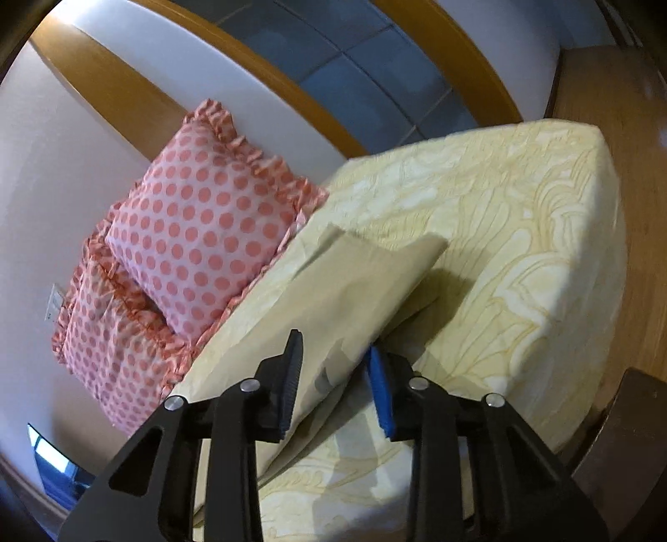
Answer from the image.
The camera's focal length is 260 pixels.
Input: what depth is the pale yellow patterned cover at (521,250) at
I need it in centimetres. Round it.
Output: 9
Input: What depth does the camera see pixel (234,158) at? I need it in centimetres. Round it.
Output: 48
Input: How far does pixel (338,54) lie from the point of view of this shot? I need it in centimetres. Round it.
Output: 88
Input: Tell me the distance from the viewpoint to pixel (204,227). I need it in centimetres. Round it.
Output: 43
Input: From this vantage point, how far off is pixel (509,222)? I need it in centimetres. Round it.
Output: 11
Input: Distance of pixel (383,212) from the lens? I need it in centimetres. Round it.
Output: 23
Input: I'd like to know the distance between the pale yellow patterned cover at (521,250) and pixel (204,227). I need it in centimetres. Round it.
Output: 47
